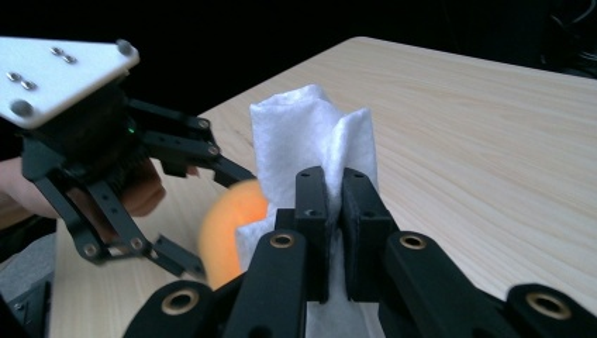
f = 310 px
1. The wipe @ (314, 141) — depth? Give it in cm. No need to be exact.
10
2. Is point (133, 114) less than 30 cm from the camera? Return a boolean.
True
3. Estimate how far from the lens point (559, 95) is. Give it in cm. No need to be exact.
34
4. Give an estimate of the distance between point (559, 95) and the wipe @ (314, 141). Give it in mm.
377
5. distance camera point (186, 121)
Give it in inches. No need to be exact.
8
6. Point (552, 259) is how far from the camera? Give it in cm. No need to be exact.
21
